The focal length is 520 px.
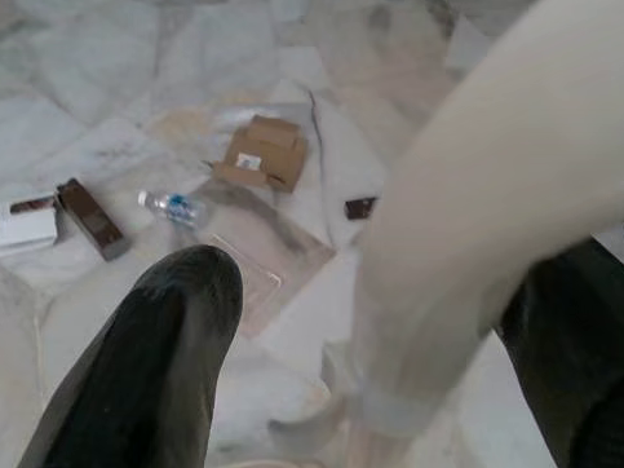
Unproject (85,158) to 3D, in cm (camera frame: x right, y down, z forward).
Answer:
(-45.6, -15.2, 103.0)

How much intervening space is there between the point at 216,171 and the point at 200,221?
0.112m

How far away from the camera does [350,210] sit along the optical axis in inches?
38.10

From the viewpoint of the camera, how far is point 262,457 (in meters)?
0.714

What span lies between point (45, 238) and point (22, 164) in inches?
9.05

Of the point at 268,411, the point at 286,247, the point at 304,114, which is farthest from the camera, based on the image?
the point at 304,114

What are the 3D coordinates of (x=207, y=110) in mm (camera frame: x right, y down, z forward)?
(-229, -270, 1138)

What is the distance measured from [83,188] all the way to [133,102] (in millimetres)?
299

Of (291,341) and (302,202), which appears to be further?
(302,202)

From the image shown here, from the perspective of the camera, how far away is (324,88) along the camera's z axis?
47.20 inches

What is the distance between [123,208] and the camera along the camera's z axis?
956 mm

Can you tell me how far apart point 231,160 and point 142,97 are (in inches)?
12.12

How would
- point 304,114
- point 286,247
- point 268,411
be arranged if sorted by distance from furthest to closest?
point 304,114, point 286,247, point 268,411

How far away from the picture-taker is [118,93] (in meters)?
1.158

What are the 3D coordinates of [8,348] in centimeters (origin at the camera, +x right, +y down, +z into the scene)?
(-47.8, 18.0, 79.3)

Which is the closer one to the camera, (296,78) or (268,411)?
(268,411)

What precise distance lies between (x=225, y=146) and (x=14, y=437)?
635 millimetres

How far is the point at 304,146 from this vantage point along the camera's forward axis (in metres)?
1.048

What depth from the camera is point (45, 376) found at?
77.0 cm

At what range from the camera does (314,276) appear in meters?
0.894

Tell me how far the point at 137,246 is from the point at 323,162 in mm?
398

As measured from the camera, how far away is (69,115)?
3.630ft
